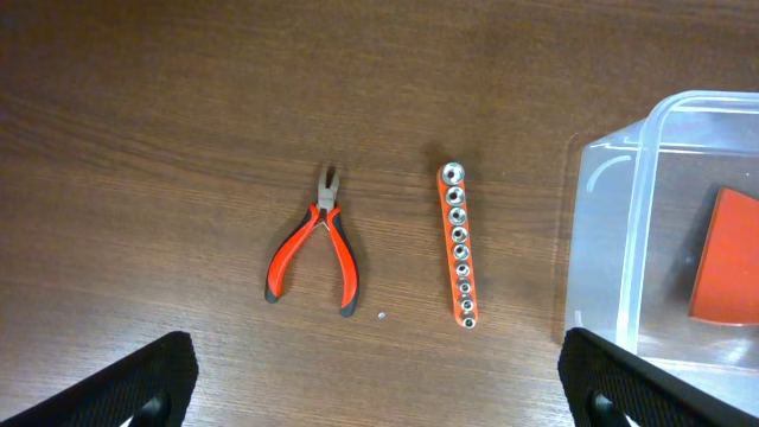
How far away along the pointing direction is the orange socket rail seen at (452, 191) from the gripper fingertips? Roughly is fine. 18 cm.
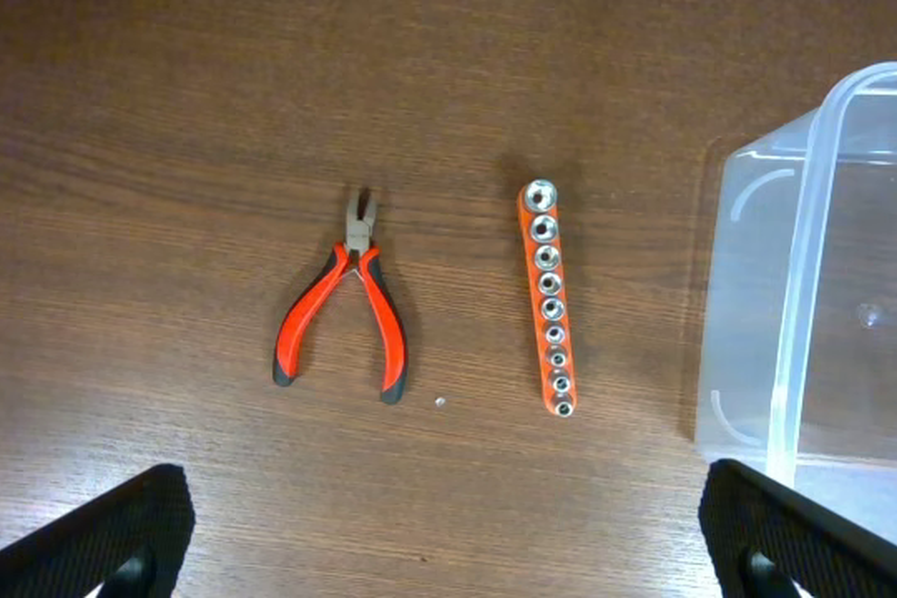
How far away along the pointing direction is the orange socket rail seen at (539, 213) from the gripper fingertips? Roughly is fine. 19 cm.
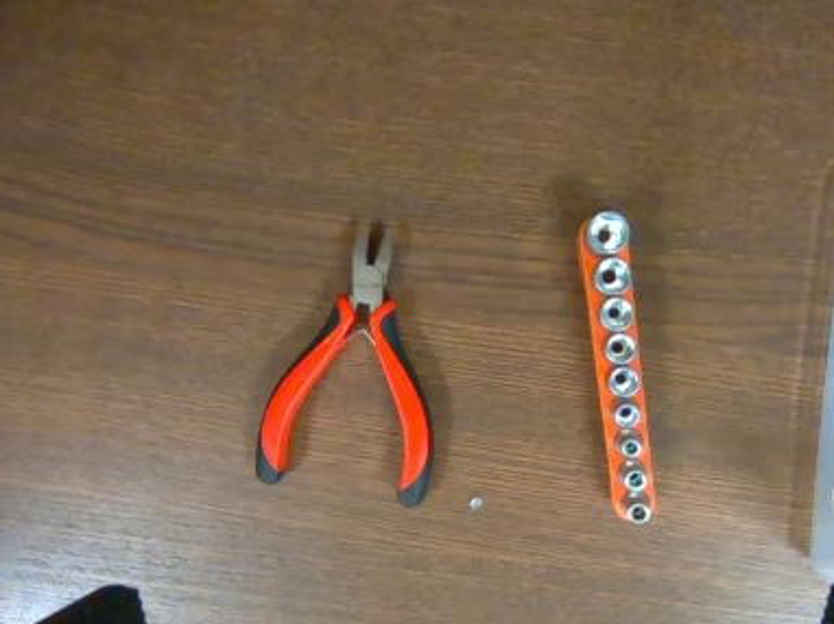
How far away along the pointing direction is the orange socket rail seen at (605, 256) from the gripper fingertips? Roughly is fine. 19 cm.
